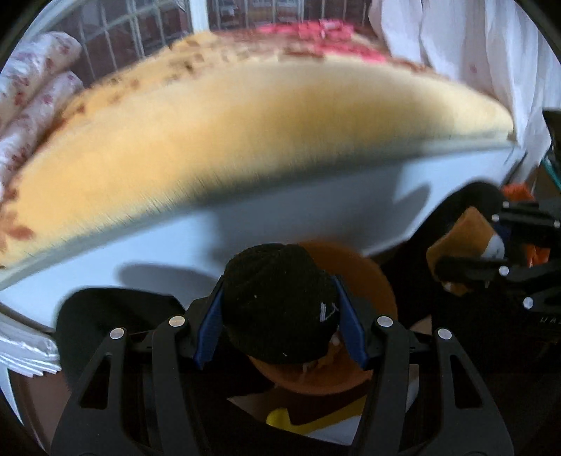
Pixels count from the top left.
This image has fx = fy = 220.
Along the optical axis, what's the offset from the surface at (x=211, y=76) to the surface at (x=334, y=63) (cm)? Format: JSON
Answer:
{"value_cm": 11.1}
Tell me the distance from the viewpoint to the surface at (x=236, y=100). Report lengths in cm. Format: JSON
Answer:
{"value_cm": 13.3}
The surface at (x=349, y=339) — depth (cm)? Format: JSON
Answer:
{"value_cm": 7.8}
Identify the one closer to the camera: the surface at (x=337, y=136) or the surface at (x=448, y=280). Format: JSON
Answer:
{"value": "surface at (x=448, y=280)"}
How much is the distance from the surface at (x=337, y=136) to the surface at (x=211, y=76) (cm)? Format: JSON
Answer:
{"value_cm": 15.0}
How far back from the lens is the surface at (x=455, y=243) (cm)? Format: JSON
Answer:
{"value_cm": 9.8}
